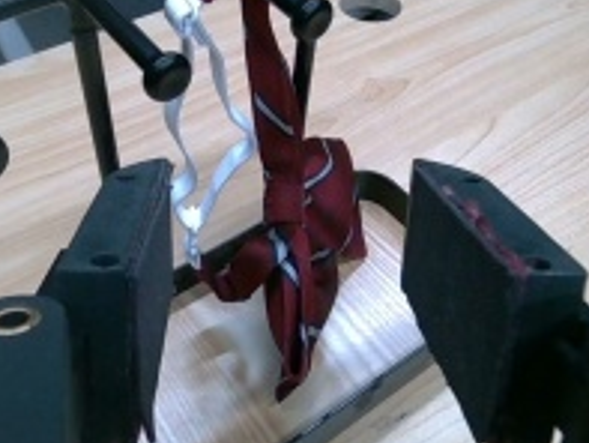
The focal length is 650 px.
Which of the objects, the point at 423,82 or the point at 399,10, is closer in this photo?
the point at 423,82

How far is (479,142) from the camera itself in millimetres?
416

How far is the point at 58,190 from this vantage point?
1.211 feet

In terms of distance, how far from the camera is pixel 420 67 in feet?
1.524

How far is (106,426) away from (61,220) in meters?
0.299

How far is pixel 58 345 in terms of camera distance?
62 mm

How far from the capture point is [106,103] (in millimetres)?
206

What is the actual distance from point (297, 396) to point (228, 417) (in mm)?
31

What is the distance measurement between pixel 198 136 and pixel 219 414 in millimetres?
187

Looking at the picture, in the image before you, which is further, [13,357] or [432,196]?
[432,196]

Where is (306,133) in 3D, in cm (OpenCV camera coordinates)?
(0.7, -5.6, 41.3)

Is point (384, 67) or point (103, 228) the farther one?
point (384, 67)

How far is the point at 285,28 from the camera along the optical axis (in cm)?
49.0

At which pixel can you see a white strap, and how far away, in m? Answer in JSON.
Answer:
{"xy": [201, 118], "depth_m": 0.417}

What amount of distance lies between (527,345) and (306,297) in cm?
16.2

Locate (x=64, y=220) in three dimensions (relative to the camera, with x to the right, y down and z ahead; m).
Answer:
(-0.130, -0.001, 0.355)

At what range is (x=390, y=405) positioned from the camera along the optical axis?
301mm

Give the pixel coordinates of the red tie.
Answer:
[297, 190]

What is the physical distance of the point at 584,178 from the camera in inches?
15.77
